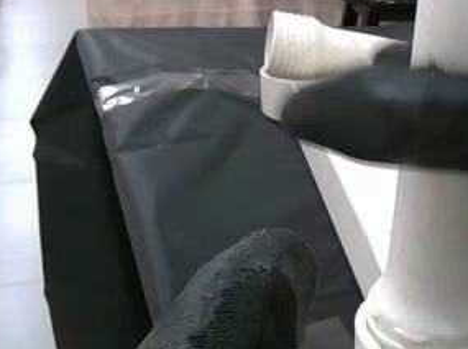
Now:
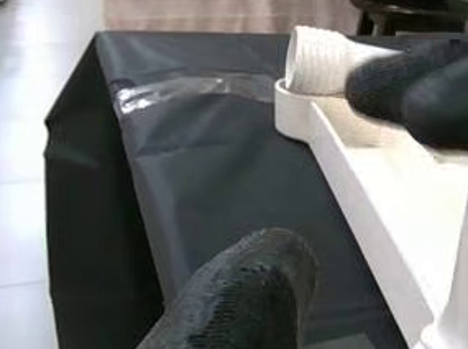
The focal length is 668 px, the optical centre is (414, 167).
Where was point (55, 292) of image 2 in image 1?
[49, 291]
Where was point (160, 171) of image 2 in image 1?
[140, 166]
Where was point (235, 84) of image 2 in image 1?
[215, 79]
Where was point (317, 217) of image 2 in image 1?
[294, 207]
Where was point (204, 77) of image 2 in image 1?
[184, 73]
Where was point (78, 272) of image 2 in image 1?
[68, 270]
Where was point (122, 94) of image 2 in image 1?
[102, 91]
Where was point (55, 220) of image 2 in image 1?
[43, 219]
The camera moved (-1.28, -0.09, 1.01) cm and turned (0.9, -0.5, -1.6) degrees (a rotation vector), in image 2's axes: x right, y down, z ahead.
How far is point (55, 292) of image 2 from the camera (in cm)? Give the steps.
In image 1: (49, 291)
Lens distortion: small
Without the rotation = (49, 291) rotated by (-0.9, 0.5, 1.6) degrees = (52, 291)
Disparity in x = 52 − 55 = -3 px, too small to triangulate
Estimated depth ≈ 82.6 cm
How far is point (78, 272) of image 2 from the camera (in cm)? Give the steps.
In image 1: (68, 270)
Lens distortion: small
Without the rotation = (68, 270) rotated by (-0.9, 0.5, 1.6) degrees = (72, 271)
Disparity in x = 72 − 78 = -6 px, too small to triangulate
Estimated depth ≈ 81.5 cm
